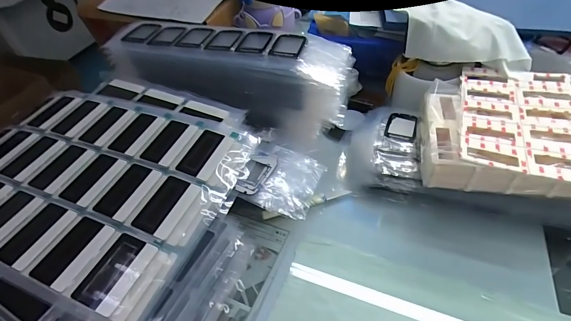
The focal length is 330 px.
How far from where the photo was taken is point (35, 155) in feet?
1.106

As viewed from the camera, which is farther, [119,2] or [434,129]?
[119,2]

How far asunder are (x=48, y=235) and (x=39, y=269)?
0.029 metres

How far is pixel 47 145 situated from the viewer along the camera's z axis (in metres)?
0.345

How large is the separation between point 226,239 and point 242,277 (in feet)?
0.144

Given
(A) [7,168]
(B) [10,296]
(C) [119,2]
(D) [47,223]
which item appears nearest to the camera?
(B) [10,296]

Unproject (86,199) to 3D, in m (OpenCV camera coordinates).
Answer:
(-0.174, 0.034, 0.289)

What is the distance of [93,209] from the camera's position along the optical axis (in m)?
0.282

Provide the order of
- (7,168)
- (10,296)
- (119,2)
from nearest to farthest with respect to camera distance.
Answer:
(10,296) → (7,168) → (119,2)

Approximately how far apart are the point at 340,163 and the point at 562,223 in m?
0.233

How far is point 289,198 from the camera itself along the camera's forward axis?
1.135ft

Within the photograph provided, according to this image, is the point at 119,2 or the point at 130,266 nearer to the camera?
the point at 130,266

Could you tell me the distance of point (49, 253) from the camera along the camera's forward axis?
0.252 m

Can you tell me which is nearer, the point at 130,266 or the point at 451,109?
the point at 130,266

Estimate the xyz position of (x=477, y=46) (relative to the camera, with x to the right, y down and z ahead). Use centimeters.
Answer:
(23.0, -13.7, 39.7)

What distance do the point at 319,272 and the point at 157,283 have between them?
164mm

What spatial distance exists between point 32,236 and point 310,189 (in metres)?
0.248

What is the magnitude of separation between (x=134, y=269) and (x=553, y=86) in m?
0.458

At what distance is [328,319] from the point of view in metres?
0.304

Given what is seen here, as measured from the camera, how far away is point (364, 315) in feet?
0.993

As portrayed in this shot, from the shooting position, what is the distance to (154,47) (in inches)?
16.75

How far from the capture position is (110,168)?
308 millimetres

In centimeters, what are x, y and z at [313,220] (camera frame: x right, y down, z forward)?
(3.2, 6.9, 38.0)
